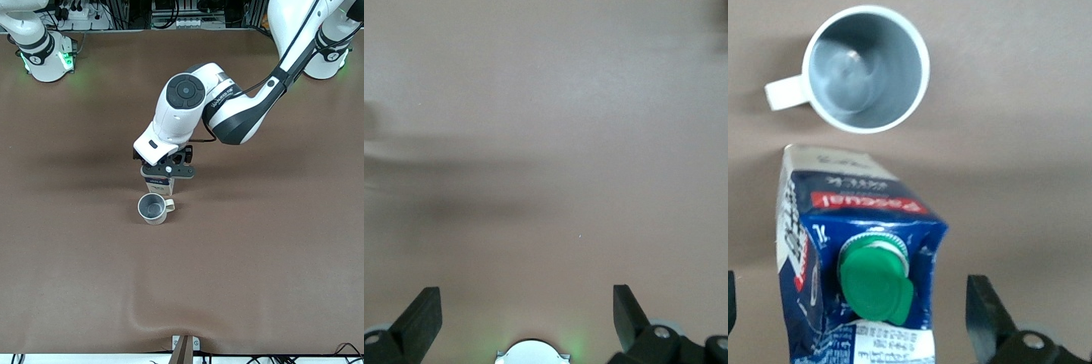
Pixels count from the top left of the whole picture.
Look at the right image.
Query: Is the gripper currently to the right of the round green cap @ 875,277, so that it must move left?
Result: No
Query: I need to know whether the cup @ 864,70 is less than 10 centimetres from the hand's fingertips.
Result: No
